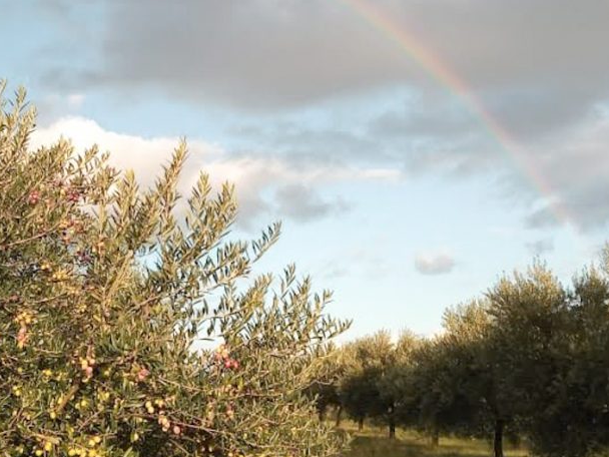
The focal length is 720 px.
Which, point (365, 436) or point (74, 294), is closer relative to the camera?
point (74, 294)

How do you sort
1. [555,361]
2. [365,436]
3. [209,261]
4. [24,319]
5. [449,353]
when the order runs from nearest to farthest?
[24,319], [209,261], [555,361], [449,353], [365,436]

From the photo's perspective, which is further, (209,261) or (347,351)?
(347,351)

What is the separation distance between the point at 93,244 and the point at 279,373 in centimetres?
240

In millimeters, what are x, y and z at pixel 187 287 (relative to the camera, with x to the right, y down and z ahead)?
(-1237, 617, 7620)

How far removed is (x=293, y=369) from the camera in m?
8.09

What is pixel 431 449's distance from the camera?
159 ft

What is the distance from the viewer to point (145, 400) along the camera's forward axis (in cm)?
691

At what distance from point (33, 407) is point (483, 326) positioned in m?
38.2

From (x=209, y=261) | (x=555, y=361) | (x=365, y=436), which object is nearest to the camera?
(x=209, y=261)

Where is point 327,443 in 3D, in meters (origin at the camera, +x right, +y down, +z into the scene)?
(0.27, 2.58, 8.82)

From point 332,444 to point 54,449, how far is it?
3.88m

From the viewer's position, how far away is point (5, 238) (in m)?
7.17

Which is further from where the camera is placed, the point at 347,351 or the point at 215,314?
the point at 347,351

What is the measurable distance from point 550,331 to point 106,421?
93.6 ft

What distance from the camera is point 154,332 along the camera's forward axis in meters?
7.13

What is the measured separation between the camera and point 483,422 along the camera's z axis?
135 ft

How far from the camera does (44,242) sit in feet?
25.6

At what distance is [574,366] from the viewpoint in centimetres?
2872

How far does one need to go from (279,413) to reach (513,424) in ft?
99.4

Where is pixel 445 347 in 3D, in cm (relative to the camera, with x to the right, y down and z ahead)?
(864, 728, 4505)

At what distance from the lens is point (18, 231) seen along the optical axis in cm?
728

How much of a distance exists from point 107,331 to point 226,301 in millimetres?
1427
